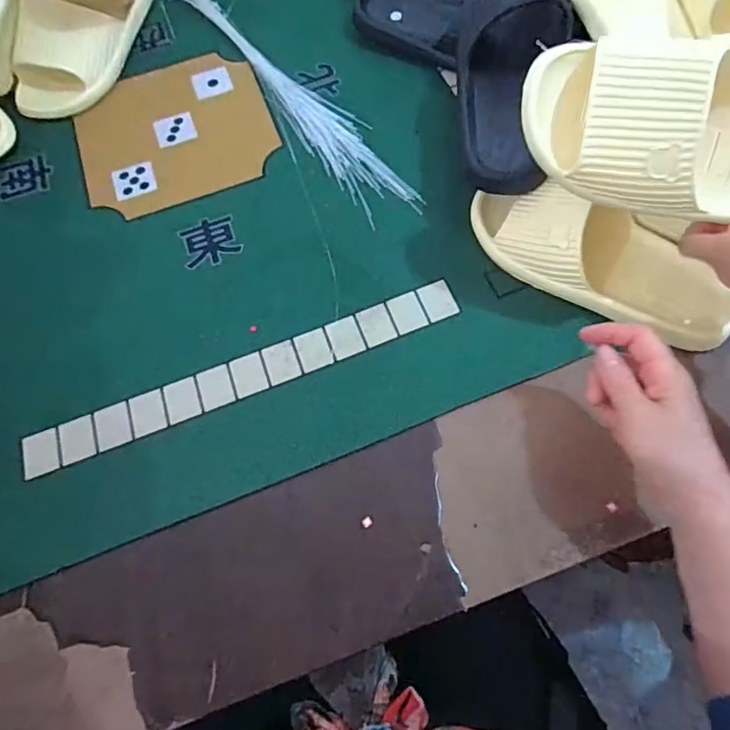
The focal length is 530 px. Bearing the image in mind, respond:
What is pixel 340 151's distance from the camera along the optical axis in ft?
1.886

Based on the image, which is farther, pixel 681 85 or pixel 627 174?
pixel 627 174

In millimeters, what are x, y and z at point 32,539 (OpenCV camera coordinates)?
(-266, 141, 458)

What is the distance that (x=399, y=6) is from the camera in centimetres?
62.7

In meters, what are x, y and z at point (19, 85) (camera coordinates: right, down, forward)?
(-0.413, -0.340, 0.674)

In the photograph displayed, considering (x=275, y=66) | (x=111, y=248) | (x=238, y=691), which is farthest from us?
(x=275, y=66)

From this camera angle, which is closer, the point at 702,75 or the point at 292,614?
the point at 702,75

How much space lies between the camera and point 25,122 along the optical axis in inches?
25.98

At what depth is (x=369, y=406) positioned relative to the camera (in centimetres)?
45.8

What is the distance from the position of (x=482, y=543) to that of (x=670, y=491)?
5.70 inches

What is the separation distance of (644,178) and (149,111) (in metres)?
0.570

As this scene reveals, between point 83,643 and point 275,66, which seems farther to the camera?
point 275,66

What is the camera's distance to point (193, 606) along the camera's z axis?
1.372ft

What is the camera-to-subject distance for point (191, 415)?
0.480m

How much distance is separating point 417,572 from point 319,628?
83mm

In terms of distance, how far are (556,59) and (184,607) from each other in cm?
48.2

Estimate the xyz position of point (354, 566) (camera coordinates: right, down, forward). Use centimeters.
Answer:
(-0.5, 15.5, 41.1)

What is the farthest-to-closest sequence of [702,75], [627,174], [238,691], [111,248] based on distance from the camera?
[111,248]
[238,691]
[627,174]
[702,75]

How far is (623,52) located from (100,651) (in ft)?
1.835

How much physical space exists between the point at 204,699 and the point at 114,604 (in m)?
0.102

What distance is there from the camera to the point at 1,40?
0.623 metres

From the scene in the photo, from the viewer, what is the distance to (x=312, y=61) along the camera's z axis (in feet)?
2.153

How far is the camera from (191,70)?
67.2 cm
